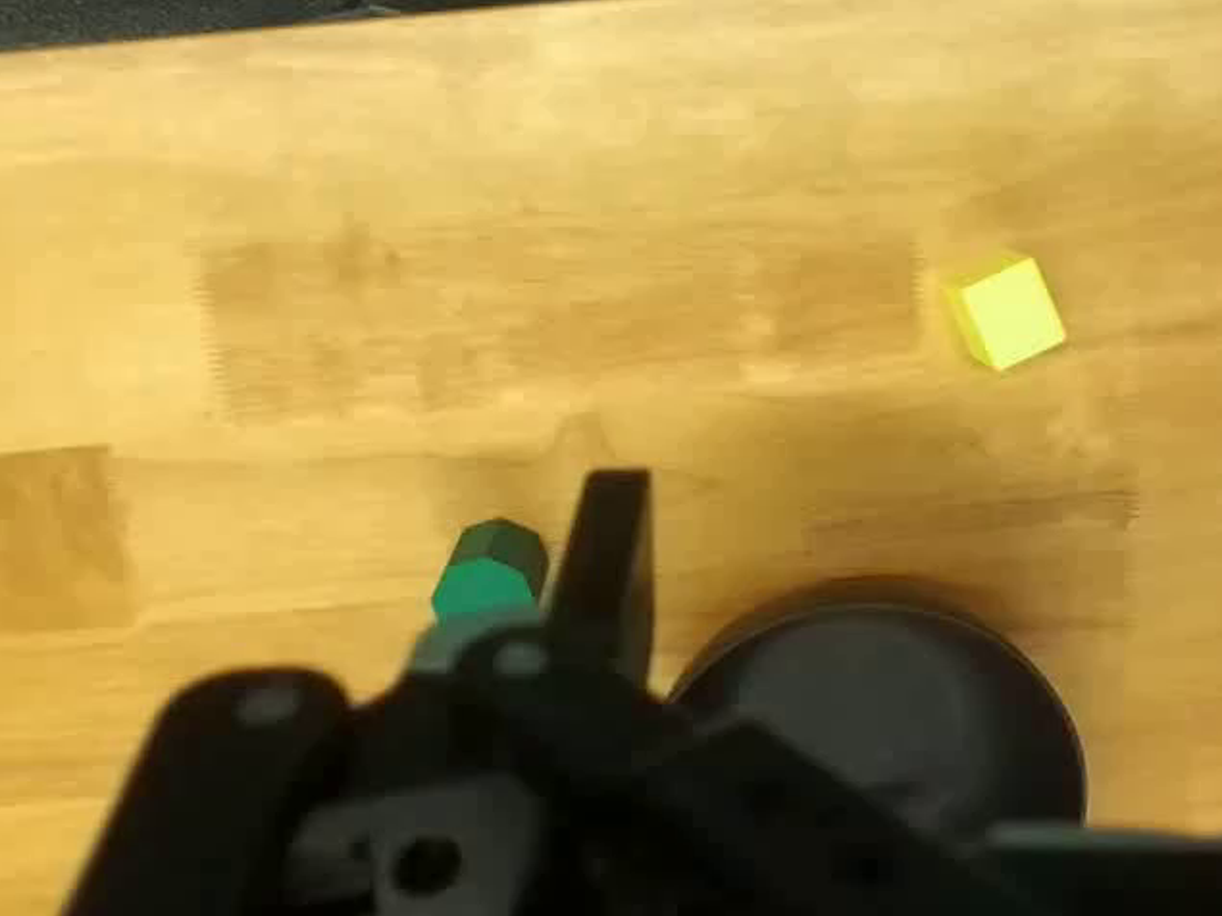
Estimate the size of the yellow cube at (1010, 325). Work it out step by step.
Real size: about 3.6 cm
Endpoints: (985, 269), (1025, 358)
Size in the image = sqrt((1025 - 985)^2 + (358 - 269)^2) = 98 px
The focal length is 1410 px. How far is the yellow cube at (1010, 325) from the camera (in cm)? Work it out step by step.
Distance = focal length * real size / size in the image = 1410 * 3.6 / 98 = 51.8 cm
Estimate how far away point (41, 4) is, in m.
1.283
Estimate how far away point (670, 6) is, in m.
0.509
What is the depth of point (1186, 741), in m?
0.597
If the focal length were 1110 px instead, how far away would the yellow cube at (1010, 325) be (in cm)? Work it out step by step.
Distance = focal length * real size / size in the image = 1110 * 3.6 / 98 = 40.8 cm
